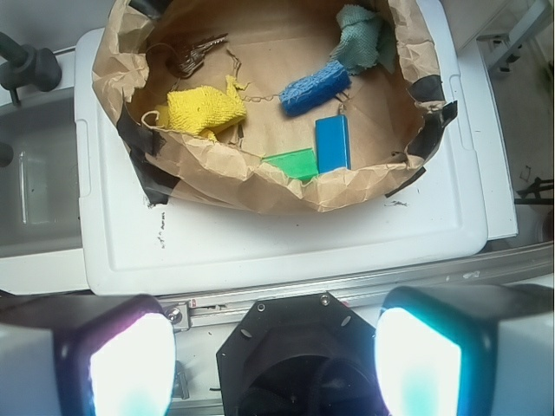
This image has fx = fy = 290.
Q: How much distance separates the camera from the point at [122, 61], in cm? Round it.
A: 19
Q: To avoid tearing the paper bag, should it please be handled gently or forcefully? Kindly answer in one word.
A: Gently
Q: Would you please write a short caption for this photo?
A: An open paper bag holding colourful items sits on a white plastic surface.
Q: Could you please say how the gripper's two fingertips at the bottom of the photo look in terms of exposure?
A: Very bright and overexposed
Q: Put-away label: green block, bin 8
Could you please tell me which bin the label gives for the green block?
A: Bin 8
